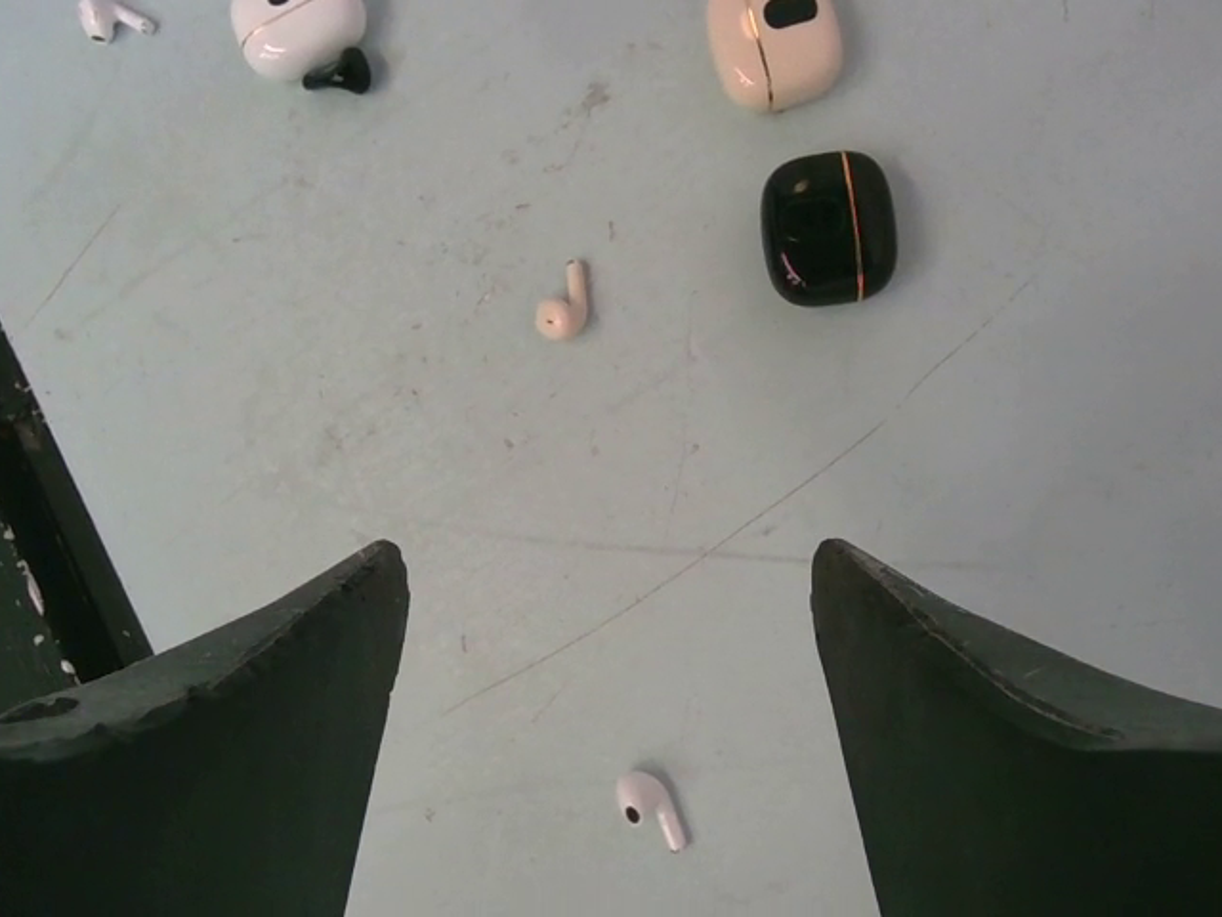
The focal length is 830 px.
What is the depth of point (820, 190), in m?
0.28
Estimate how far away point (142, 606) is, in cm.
32.9
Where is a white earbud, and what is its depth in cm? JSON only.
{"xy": [558, 316], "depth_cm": 30.0}
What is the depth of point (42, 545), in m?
0.34
